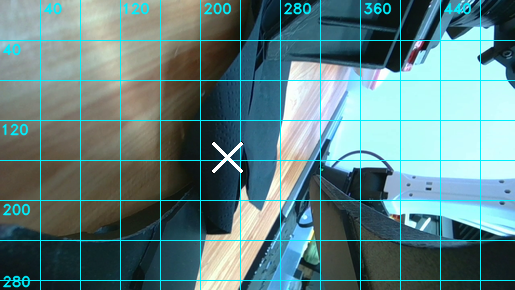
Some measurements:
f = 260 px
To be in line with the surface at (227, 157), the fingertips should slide 1.5 cm to the left.
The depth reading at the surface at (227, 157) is 12.2 cm.
